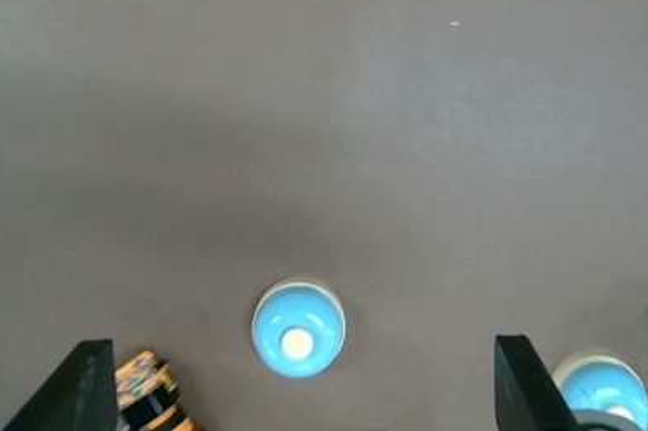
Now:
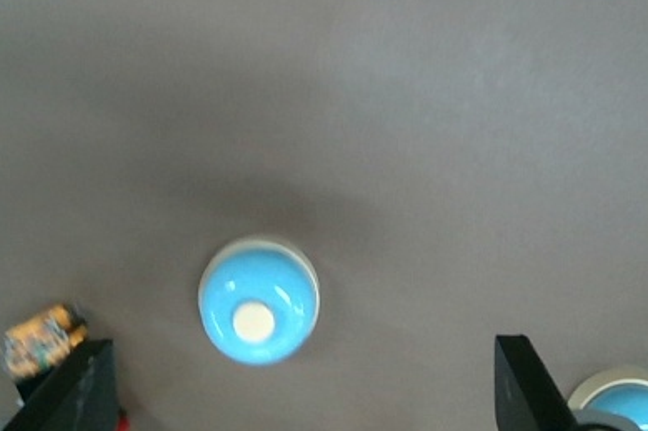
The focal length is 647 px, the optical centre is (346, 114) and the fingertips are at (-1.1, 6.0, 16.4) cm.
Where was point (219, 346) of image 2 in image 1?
[272, 368]
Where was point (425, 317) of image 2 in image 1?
[429, 327]
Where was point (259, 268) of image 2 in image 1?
[296, 302]
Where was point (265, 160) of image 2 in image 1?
[291, 218]
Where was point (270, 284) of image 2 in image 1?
[306, 313]
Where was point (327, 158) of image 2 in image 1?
[338, 211]
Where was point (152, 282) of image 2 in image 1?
[214, 323]
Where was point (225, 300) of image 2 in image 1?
[273, 330]
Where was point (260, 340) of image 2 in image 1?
[303, 358]
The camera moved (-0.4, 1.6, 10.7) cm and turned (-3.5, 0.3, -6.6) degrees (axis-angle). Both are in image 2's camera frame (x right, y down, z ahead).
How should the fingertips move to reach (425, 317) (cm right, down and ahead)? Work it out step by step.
In image 1: (429, 327)
Lens distortion: small
Corrected for the turn = (429, 327) rotated by (3.5, -0.3, 6.6) degrees = (402, 292)
Parallax in y = 292 - 317 = -25 px
Pixels from centre = 292 - 114 = 178 px
Depth = (focal length * move down - pixels from centre * move ahead) / parallax = (647 * 1.6 - 178 * 10.7) / (-25) = (1035.2 - 1904.6) / (-25) = -869.4 / (-25) = 34.8 cm
Right of the camera = (x - centre x) * depth / focal length = (425 - 346) * 34.8 / 647 = 4.2 cm
Down from the camera = (y - centre y) * depth / focal length = (317 - 114) * 34.8 / 647 = 10.9 cm
From the fingertips = (right, down, depth) - fingertips = (4.2, 10.9, 34.8) - (-1.1, 6.0, 16.4) = (5.3, 4.9, 18.4) cm
If I closed now, would that point be between the fingertips? no
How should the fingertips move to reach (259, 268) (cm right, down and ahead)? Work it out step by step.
In image 1: (296, 302)
Lens distortion: small, but the parallax is too slight for a reliable depth
Depth by eye ≈ 31.8 cm
Right of the camera = (x - centre x) * depth / focal length = (259 - 346) * 31.8 / 647 = -4.3 cm
Down from the camera = (y - centre y) * depth / focal length = (268 - 114) * 31.8 / 647 = 7.6 cm
From the fingertips = (right, down, depth) - fingertips = (-4.3, 7.6, 31.8) - (-1.1, 6.0, 16.4) = (-3.2, 1.6, 15.4) cm
If I closed now, would that point be between the fingertips? no
